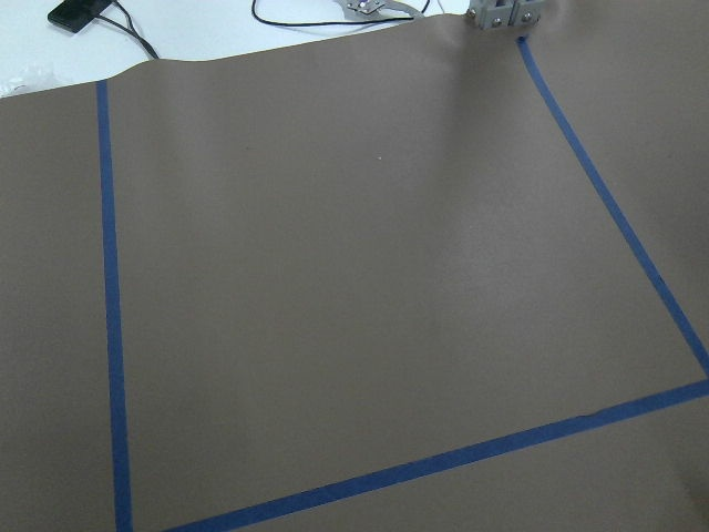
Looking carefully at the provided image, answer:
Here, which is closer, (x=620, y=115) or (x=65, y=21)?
(x=620, y=115)

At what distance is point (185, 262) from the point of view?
39.8cm

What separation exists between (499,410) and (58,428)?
29.6cm

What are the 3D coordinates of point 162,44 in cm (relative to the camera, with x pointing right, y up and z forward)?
(-24.6, 28.6, 65.8)

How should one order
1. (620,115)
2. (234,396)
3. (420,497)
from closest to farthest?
(420,497) < (234,396) < (620,115)

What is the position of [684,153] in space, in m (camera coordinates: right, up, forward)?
(0.287, 0.100, 0.446)

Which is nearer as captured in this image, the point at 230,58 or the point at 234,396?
the point at 234,396

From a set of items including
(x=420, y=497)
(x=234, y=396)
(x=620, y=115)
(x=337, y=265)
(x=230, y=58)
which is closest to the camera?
(x=420, y=497)

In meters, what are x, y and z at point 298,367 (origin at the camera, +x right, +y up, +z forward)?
(-0.039, -0.070, 0.361)

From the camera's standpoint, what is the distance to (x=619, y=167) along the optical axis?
0.44 m

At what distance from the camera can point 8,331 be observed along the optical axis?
0.37 meters

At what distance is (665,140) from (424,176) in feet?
0.72

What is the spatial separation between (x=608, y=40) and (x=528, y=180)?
0.20 m

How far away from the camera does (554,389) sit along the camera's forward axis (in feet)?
1.16

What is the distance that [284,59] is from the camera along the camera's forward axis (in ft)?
1.63

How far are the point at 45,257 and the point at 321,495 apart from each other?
27.8 centimetres

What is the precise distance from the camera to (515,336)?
0.37 m

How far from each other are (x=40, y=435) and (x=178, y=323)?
0.11m

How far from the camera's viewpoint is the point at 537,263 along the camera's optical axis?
1.303ft

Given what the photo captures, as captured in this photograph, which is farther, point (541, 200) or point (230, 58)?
point (230, 58)

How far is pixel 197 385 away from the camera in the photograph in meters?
0.35

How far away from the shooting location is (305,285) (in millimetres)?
389

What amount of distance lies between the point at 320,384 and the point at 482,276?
146 millimetres
